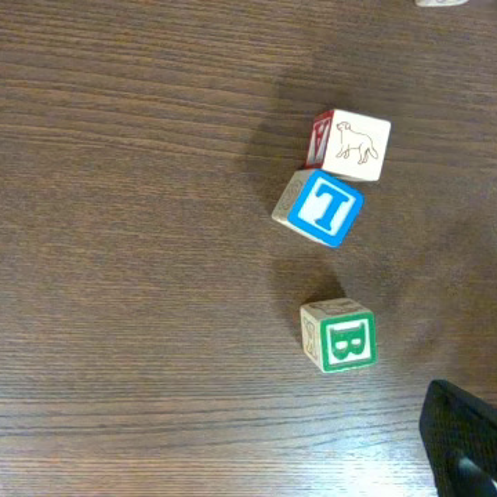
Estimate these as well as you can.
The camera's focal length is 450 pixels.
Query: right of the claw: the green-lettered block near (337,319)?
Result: yes
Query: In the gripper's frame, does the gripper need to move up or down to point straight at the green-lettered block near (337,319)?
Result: Down.
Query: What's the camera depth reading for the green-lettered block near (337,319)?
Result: Roughly 0.232 meters.
